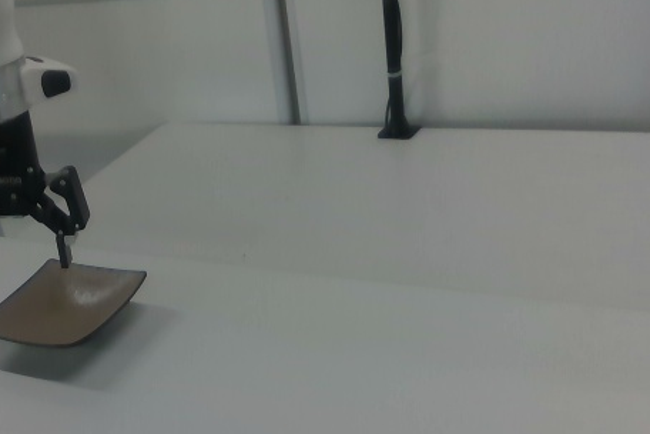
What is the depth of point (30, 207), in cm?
84.8
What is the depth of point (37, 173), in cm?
83.9
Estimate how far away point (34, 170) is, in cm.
83.5
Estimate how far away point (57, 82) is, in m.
0.814
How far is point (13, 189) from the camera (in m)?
0.842
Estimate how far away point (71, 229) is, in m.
0.869
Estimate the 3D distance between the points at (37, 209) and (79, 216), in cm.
4.1
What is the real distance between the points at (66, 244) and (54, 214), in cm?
3.2
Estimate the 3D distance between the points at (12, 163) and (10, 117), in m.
0.042
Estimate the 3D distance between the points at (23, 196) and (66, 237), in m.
0.061
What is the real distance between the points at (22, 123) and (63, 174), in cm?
6.3
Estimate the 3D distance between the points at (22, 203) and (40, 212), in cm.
1.9
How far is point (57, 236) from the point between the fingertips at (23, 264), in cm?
5.8
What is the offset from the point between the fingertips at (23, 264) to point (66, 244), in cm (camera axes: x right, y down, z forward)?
4.9, -1.9, -2.6
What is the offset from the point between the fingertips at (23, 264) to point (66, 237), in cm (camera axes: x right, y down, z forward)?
5.0, -2.6, -3.1
